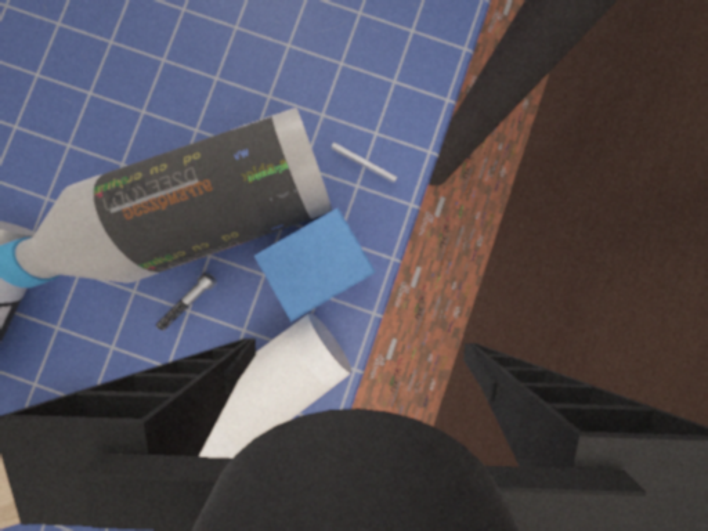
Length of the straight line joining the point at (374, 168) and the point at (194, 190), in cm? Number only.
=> 12
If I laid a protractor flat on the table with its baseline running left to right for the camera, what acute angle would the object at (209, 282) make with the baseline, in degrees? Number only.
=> 45
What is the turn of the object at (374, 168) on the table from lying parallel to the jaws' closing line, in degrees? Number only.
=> 28
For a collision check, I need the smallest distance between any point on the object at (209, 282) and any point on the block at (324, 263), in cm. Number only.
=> 5
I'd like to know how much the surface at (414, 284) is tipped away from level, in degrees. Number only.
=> 0
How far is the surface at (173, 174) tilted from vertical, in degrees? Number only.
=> 80
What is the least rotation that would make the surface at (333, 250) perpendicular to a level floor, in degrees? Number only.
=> 90
